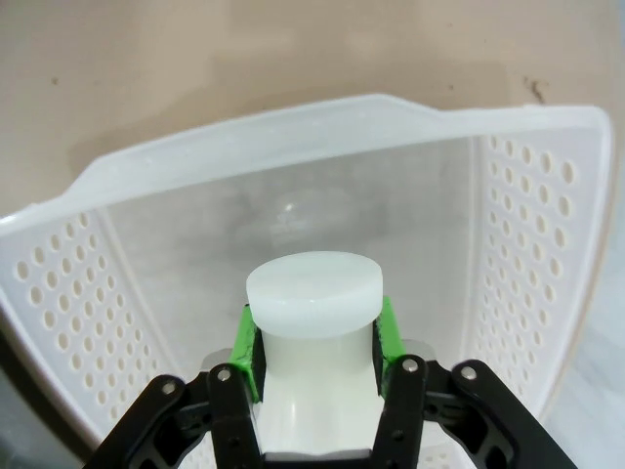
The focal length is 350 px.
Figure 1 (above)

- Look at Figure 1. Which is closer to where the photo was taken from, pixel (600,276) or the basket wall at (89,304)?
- The basket wall at (89,304).
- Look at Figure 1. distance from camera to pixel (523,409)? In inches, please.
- 3.0 inches.
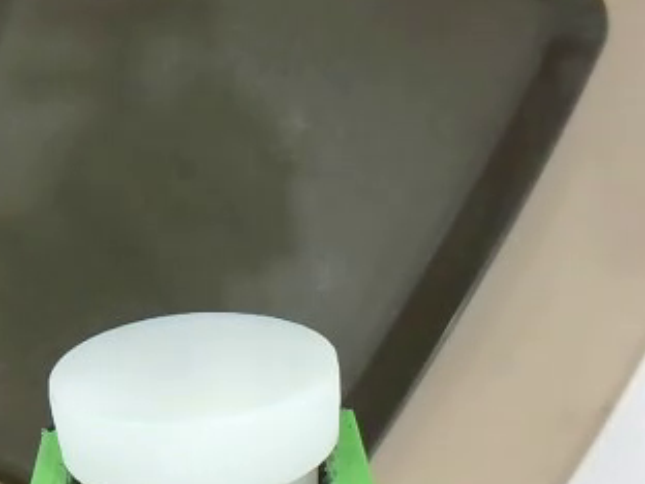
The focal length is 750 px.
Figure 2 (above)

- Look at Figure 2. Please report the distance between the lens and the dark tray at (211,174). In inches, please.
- 13.8 inches.
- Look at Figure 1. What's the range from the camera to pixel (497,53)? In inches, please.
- 5.2 inches.
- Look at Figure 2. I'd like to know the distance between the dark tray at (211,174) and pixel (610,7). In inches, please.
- 9.4 inches.
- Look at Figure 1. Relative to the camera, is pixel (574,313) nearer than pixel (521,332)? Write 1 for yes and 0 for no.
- 1
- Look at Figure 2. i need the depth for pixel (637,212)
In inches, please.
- 16.1 inches.
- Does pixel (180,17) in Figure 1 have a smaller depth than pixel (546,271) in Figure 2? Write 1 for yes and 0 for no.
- 1
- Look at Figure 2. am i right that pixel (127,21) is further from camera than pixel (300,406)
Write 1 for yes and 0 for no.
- 1
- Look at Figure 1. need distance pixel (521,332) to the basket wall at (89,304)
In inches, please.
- 7.9 inches.
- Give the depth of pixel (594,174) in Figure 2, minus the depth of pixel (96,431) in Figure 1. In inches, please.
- 10.7 inches.
